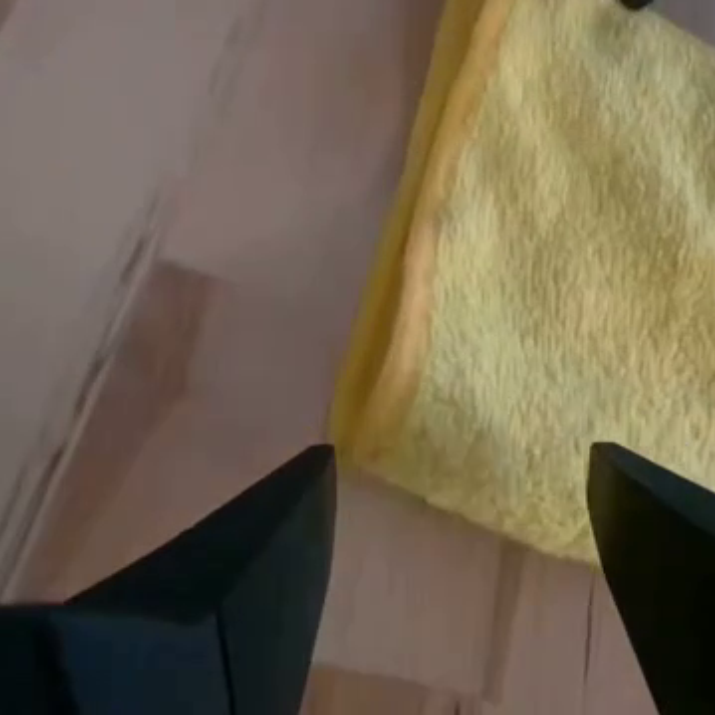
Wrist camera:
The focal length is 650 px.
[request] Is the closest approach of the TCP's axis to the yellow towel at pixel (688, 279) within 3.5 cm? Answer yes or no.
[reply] no
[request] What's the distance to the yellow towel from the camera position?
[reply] 16.5 cm
